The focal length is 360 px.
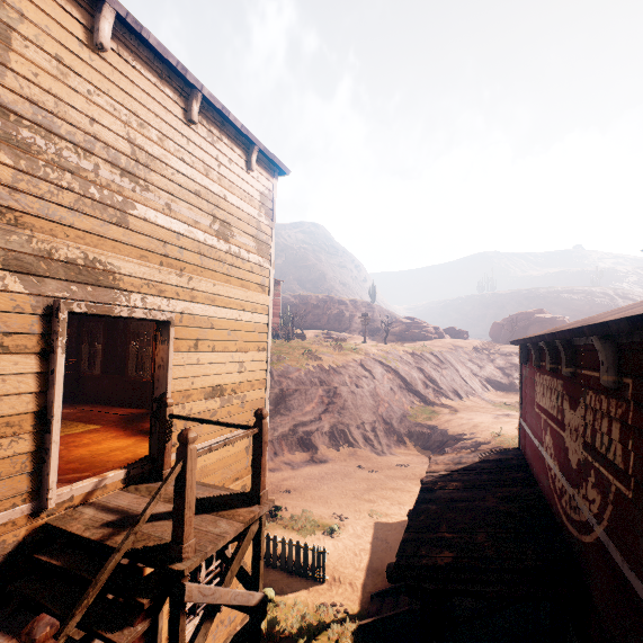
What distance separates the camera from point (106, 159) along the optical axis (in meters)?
4.68

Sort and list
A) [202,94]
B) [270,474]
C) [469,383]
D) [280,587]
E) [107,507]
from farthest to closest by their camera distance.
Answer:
[469,383], [270,474], [280,587], [202,94], [107,507]

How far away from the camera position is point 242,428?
472 cm

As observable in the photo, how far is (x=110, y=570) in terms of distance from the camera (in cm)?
266

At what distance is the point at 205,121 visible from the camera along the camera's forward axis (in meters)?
6.46

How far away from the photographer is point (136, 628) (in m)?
2.94

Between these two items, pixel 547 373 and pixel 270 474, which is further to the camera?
pixel 270 474

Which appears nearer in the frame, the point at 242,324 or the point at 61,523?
the point at 61,523

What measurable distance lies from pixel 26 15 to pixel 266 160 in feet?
16.0

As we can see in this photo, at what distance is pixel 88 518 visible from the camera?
398cm

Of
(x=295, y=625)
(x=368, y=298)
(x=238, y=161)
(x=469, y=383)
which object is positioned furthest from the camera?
(x=368, y=298)

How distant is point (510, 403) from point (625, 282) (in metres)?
73.6

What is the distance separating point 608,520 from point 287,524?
1193 cm

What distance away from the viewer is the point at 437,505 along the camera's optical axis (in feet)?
22.9

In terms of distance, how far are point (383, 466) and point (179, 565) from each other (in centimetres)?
1897

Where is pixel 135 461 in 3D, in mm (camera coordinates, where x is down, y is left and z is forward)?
(2191, 2912, 5550)

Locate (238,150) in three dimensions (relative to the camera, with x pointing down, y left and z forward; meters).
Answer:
(-3.47, 1.70, 7.36)

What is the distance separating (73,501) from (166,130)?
5.36 m

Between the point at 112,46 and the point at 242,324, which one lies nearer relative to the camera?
the point at 112,46

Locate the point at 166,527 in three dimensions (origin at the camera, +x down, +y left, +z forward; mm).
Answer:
(2252, 1698, 3861)

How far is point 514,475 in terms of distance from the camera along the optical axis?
25.9ft

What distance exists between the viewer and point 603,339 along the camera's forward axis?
11.4ft

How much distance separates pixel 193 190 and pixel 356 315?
2101 inches
